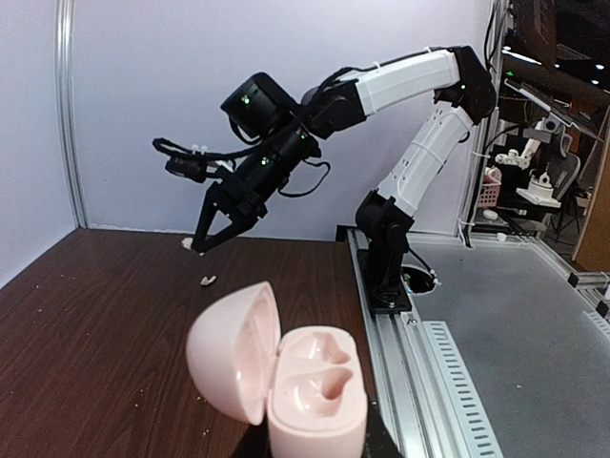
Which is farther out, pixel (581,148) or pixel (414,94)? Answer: pixel (581,148)
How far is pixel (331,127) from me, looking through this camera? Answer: 37.6cm
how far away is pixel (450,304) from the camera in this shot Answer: 49.9cm
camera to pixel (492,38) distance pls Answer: 52.3cm
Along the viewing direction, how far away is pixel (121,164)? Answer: 68.4cm
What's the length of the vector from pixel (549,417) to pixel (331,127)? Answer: 45.9cm
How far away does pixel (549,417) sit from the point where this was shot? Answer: 28.0cm
